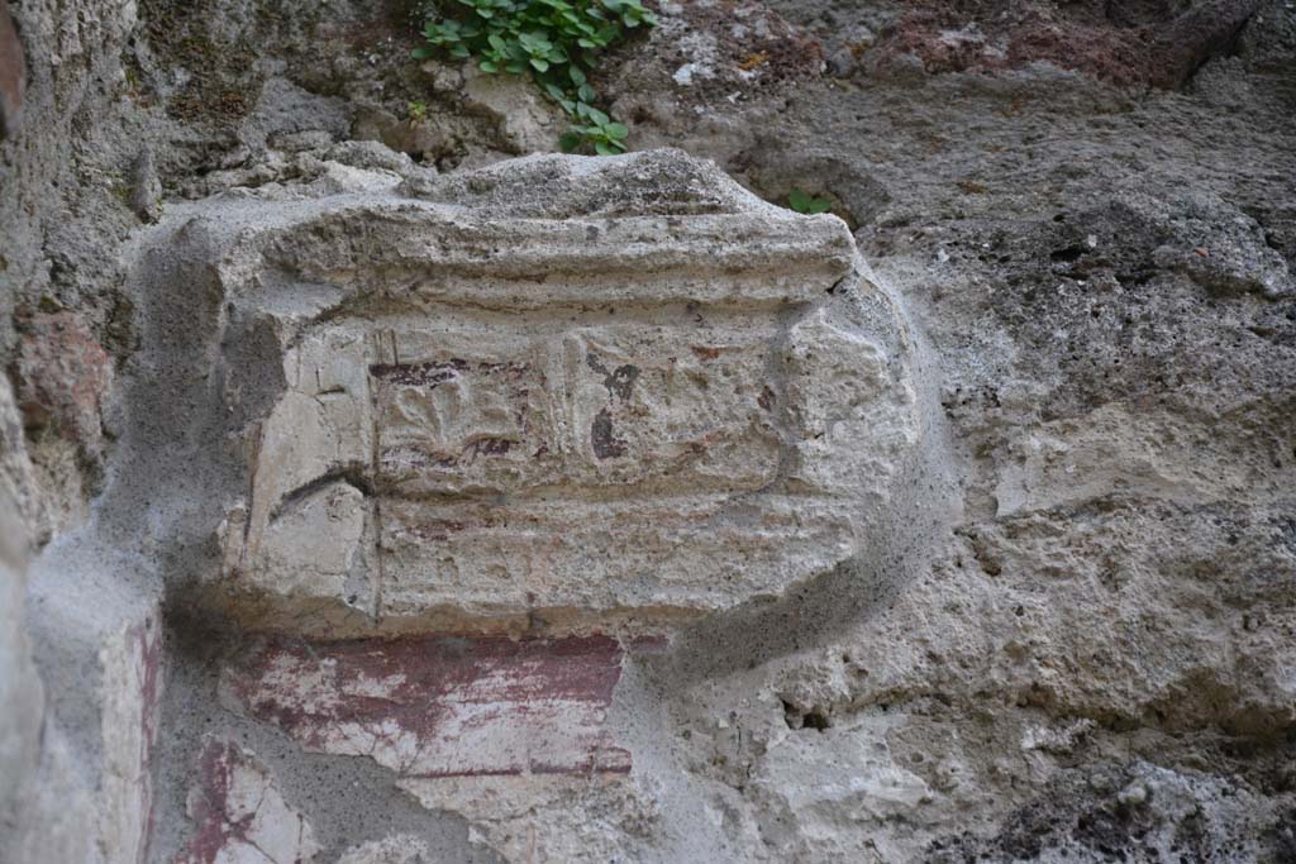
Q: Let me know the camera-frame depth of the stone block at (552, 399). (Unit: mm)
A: 1092
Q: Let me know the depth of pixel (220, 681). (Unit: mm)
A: 1057
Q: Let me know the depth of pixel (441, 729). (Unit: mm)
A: 1058
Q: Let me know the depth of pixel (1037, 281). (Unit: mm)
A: 1180
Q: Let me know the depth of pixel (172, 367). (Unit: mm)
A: 1085
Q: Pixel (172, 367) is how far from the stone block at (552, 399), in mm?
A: 207
